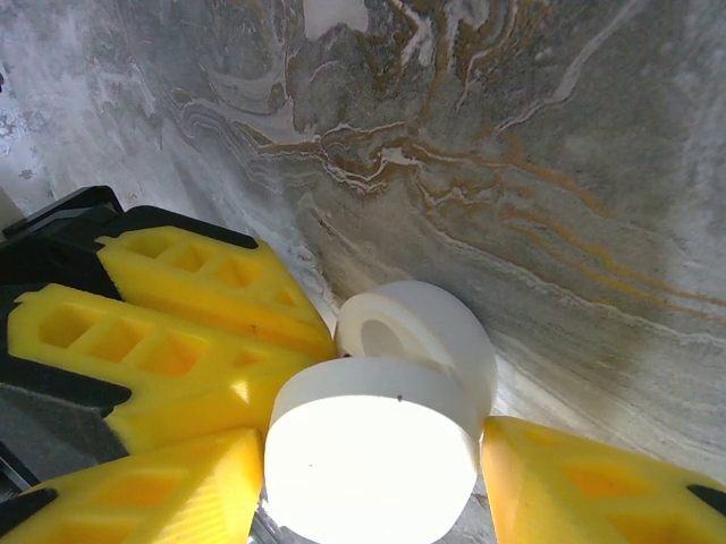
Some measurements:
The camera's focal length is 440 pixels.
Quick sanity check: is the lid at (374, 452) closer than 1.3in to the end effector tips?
yep

